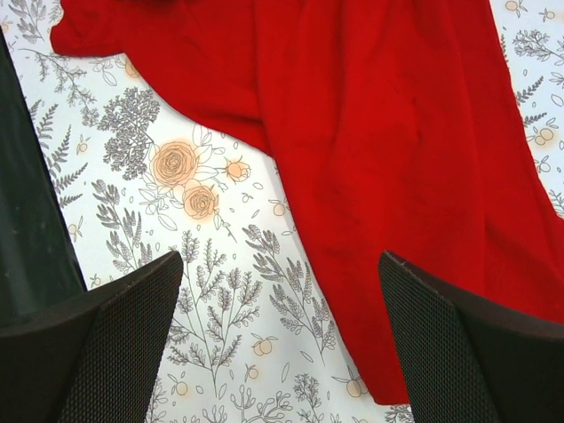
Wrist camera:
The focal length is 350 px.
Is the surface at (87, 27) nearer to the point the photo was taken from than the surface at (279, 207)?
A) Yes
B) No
B)
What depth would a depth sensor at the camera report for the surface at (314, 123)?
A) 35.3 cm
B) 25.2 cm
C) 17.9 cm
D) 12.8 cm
B)
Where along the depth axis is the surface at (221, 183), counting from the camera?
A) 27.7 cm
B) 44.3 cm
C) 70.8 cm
A)
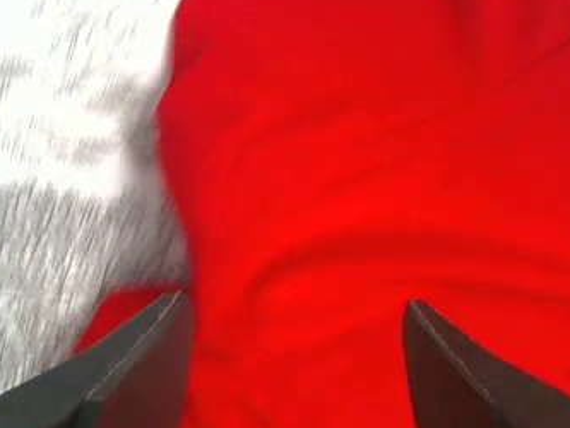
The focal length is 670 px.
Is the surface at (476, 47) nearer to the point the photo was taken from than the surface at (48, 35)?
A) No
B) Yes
A)
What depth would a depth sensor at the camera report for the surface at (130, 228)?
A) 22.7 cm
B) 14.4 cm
A)
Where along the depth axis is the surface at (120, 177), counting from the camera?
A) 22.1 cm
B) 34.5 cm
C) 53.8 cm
A)
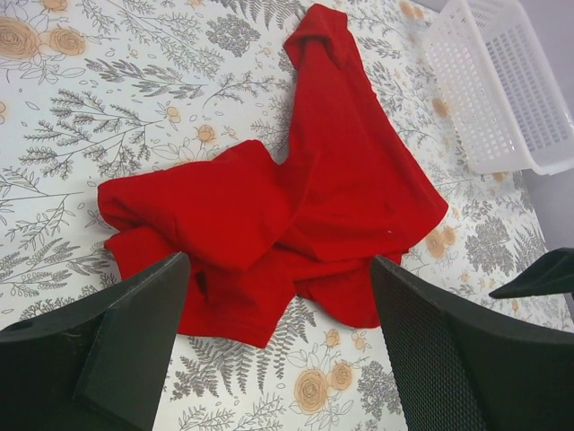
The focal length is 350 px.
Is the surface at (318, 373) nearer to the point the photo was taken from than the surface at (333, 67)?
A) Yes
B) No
A)
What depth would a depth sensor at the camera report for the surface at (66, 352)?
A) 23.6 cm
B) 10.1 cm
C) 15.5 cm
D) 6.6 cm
D)
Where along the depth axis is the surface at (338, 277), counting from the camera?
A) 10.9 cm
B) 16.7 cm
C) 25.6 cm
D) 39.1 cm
D)
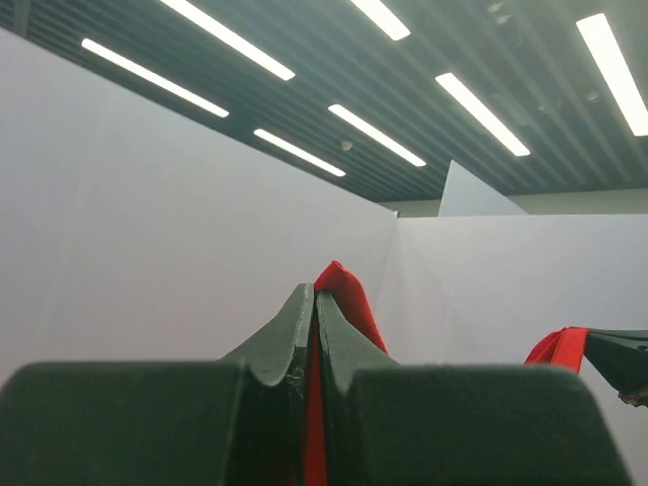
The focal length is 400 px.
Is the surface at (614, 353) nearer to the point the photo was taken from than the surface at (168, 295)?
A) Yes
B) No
A)
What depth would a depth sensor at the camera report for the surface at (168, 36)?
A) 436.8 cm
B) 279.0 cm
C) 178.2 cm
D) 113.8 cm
B)
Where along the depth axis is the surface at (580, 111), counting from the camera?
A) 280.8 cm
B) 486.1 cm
A)
